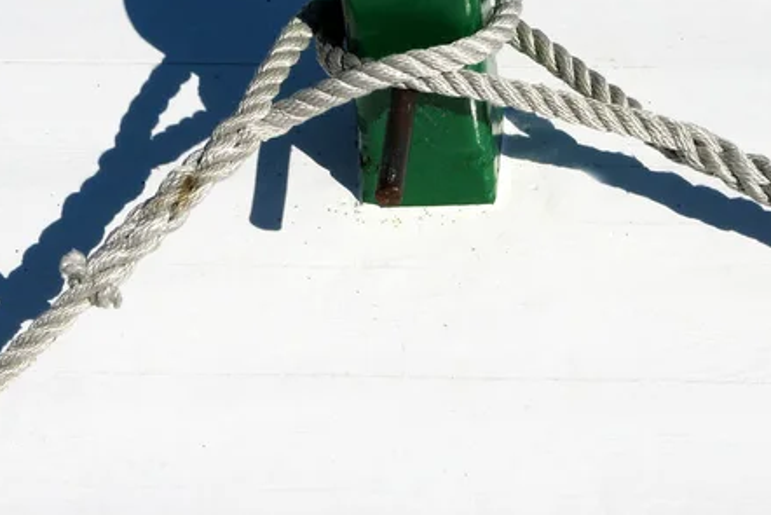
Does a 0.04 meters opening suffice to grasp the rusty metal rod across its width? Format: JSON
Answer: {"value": true}
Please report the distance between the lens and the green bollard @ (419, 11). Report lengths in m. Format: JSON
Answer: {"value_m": 1.25}
